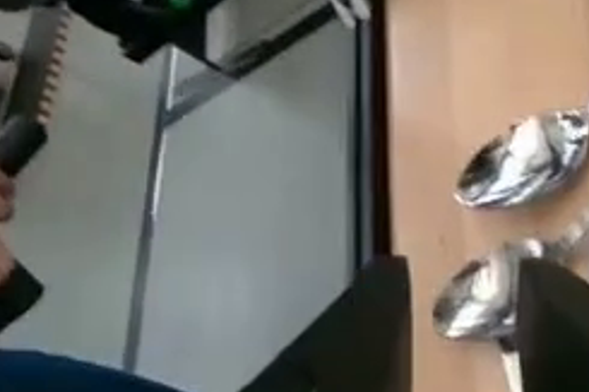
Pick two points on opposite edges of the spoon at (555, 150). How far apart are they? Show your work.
Actual size ≈ 3.0 cm
Edges: (538, 116), (569, 178)
Size in the image = √((569 − 538)² + (178 − 116)²) = 69 px
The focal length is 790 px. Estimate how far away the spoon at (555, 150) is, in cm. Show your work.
Distance = focal length × actual size ÷ size in the image = 790 × 3.0 ÷ 69 = 34.3 cm
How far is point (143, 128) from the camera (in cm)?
267.6
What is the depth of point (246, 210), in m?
2.04
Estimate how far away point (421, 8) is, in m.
0.45
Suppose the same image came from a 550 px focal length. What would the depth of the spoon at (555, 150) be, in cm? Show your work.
Distance = focal length × actual size ÷ size in the image = 550 × 3.0 ÷ 69 = 23.9 cm
